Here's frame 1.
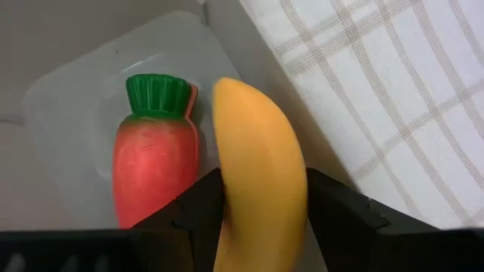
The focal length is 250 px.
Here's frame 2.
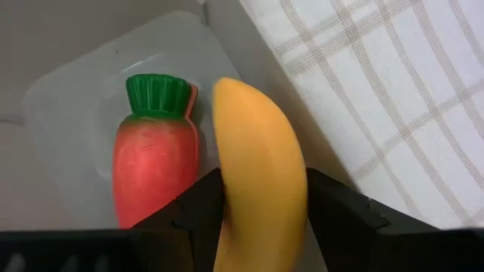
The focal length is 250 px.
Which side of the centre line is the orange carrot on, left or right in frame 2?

left

